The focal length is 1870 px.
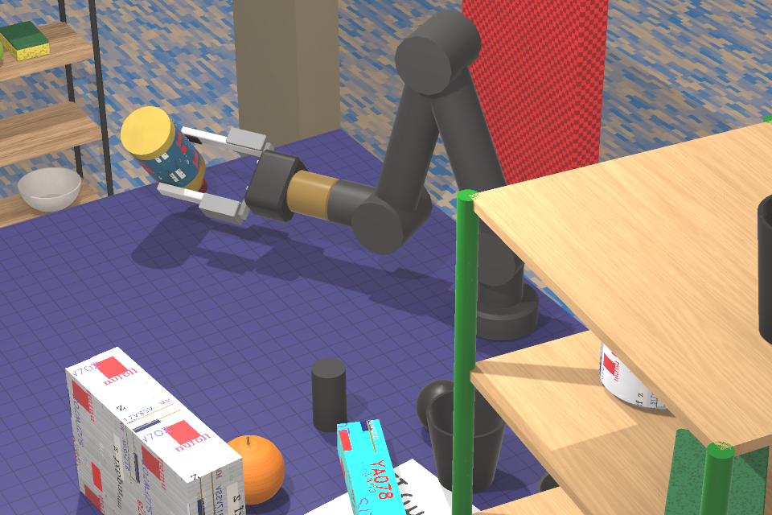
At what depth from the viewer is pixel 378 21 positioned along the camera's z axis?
167.33 inches

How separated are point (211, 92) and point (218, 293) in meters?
1.846

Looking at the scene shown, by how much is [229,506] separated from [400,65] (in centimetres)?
53.1

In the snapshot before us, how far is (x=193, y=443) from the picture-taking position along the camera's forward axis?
5.527 ft

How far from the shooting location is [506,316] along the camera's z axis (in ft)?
6.765

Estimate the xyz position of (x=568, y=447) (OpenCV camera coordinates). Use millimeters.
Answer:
(136, 142, 1400)

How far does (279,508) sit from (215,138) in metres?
0.551

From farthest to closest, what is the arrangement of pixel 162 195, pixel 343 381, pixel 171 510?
pixel 162 195 > pixel 343 381 > pixel 171 510

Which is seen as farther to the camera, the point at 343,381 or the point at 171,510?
the point at 343,381

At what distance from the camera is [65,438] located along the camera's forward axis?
1.937 m

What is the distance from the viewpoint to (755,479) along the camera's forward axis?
1324mm

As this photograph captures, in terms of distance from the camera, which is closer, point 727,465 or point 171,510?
point 727,465

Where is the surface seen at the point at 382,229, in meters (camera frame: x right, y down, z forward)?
(-0.004, -0.031, 2.099)

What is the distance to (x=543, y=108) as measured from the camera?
3279mm

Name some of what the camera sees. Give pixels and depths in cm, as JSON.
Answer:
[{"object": "box", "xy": [146, 445], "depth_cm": 168.5}]

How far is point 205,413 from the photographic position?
1973 millimetres

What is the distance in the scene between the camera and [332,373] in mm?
1913

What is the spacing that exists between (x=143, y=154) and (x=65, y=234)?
0.192 metres
